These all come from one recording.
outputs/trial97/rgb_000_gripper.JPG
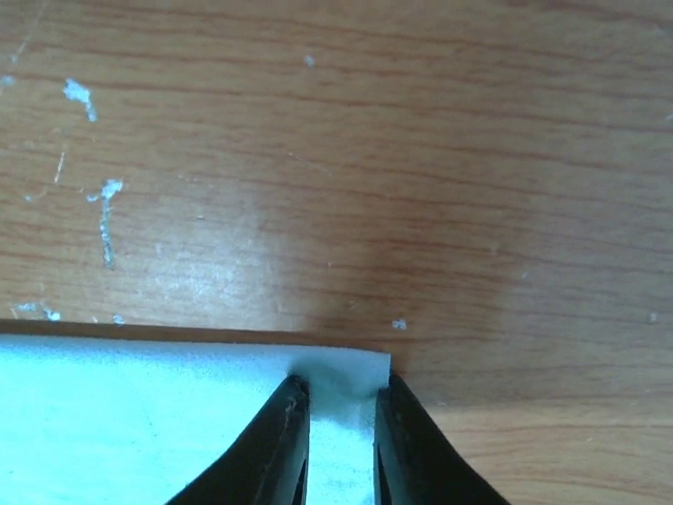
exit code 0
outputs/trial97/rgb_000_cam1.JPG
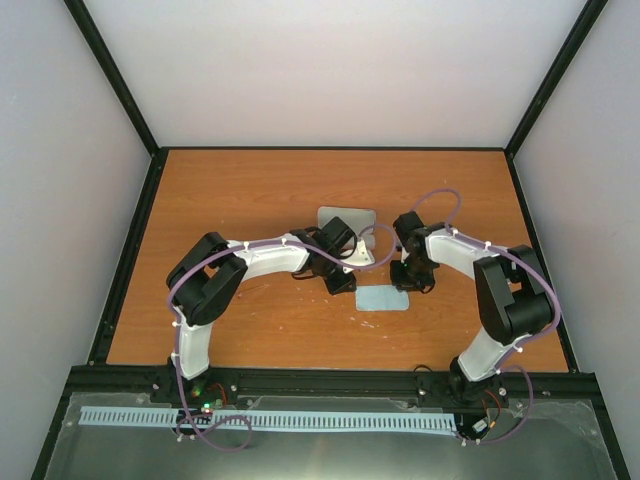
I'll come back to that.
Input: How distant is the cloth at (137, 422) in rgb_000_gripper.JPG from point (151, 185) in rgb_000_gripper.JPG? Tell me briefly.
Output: Straight line: 6.6 cm.
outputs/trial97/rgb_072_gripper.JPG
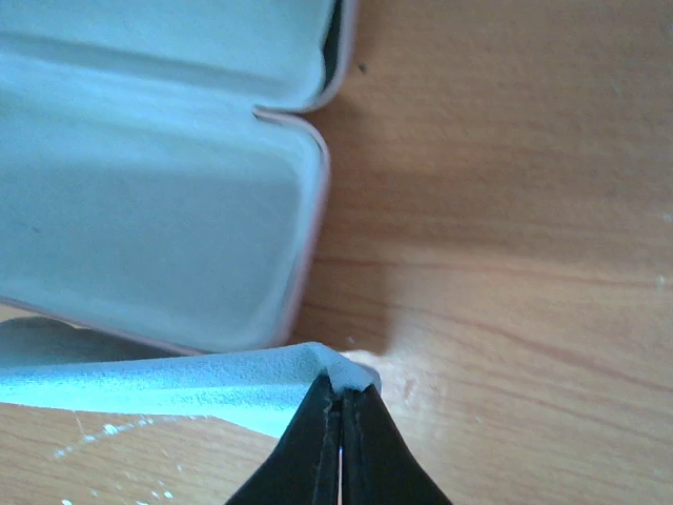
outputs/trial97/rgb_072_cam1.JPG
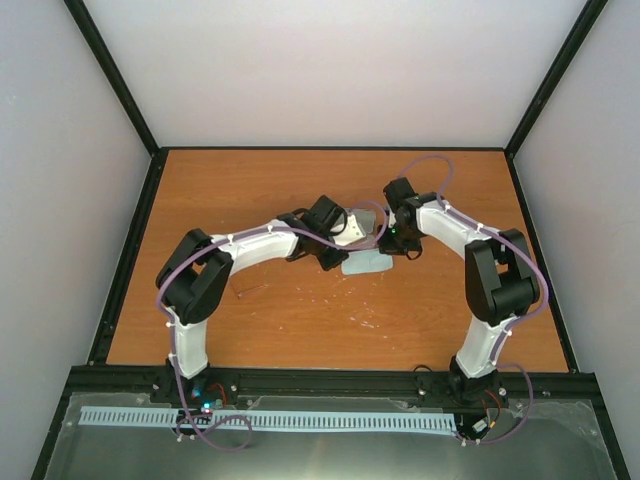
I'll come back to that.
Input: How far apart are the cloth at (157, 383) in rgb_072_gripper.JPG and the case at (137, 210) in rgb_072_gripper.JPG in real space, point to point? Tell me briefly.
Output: Somewhere around 5.4 cm.
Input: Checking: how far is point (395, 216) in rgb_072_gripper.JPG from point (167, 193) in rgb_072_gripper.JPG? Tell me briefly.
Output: Roughly 7.0 cm in a straight line.
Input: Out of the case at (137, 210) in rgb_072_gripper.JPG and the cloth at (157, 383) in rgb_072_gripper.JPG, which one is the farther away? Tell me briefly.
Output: Farther: the case
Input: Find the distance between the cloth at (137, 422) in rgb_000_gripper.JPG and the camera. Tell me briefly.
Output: Depth: 10.7 cm.
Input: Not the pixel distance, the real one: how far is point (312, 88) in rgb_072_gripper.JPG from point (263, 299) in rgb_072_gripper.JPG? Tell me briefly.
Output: About 5.7 cm, straight-line.
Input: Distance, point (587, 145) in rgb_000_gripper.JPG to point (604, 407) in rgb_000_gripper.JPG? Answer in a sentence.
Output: I'd say 6.0 cm.
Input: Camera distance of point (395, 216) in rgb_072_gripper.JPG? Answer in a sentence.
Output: That's 12.8 cm.
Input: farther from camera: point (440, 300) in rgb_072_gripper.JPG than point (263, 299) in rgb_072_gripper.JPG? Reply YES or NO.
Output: YES.
